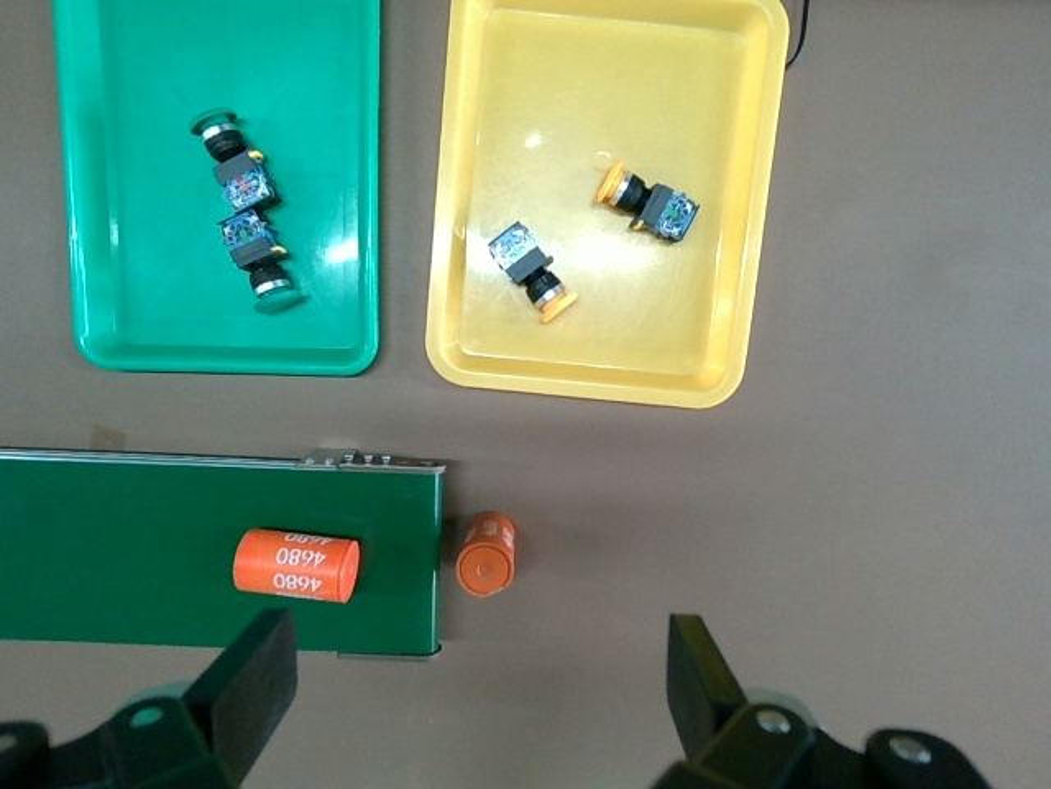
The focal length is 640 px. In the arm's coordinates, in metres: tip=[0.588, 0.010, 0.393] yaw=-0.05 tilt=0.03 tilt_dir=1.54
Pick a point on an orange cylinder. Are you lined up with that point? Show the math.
Orange cylinder: pixel (275, 562)
Spot straight below the gripper: (513, 426)
Error right in the picture ≈ -0.180 m
Error up in the picture ≈ -0.090 m
Picture right, in the arm's axes = (cos(yaw), sin(yaw)) = (cos(-0.05), sin(-0.05)) = (0.999, -0.050)
Picture up, in the arm's axes = (-sin(yaw), cos(yaw)) = (0.050, 0.999)
Move = error right · picture right + error up · picture up = -0.180 · (0.999, -0.050) + (-0.090) · (0.050, 0.999) = (-0.184, -0.081) m
New position = tip + move = (0.588, 0.010) + (-0.184, -0.081) = (0.404, -0.071) m
Length of the move = √((-0.184)² + (-0.081)²) = 0.201 m
Lined up (within 0.02 m)? 0.201 ≥ 0.02, so no
